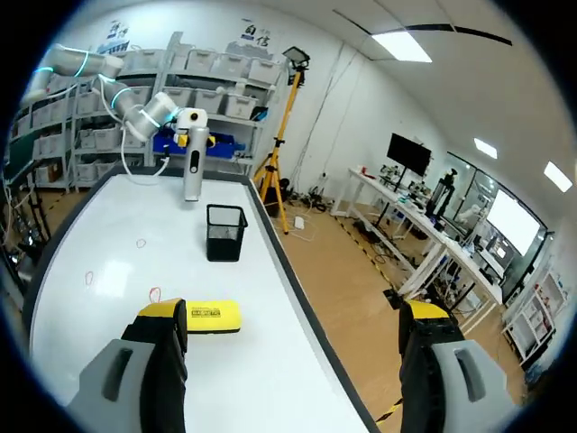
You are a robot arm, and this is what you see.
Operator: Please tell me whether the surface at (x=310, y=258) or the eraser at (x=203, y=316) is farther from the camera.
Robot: The surface at (x=310, y=258)
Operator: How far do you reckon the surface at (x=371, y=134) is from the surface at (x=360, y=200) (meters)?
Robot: 1.34 m
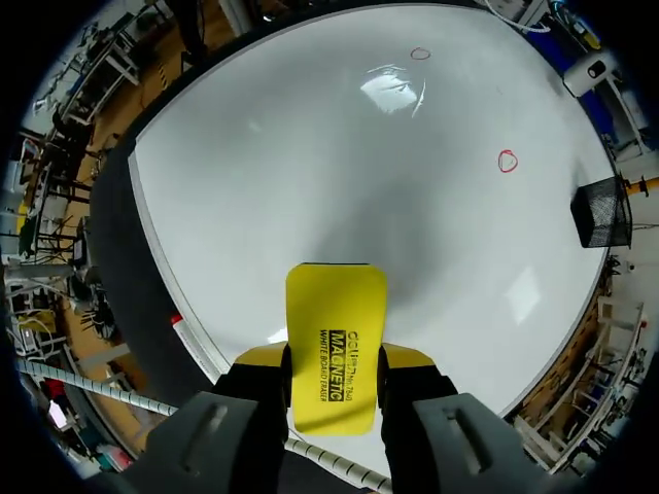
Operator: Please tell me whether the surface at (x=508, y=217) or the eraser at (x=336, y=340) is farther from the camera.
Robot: The surface at (x=508, y=217)
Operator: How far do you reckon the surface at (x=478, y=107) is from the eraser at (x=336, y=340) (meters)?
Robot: 0.26 m
